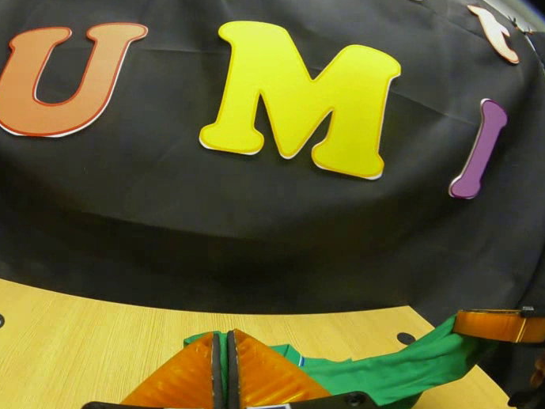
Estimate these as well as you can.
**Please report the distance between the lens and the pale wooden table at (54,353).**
Roughly 19.5 centimeters.

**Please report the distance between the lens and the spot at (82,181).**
Roughly 32.5 centimeters.

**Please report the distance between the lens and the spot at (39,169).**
Roughly 29.0 centimeters.

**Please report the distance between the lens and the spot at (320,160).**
Roughly 40.3 centimeters.

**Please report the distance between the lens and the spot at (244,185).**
Roughly 39.9 centimeters.

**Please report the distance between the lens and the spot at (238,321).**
Roughly 42.7 centimeters.

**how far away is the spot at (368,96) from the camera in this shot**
Roughly 38.2 centimeters.

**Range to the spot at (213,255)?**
Roughly 42.8 centimeters.

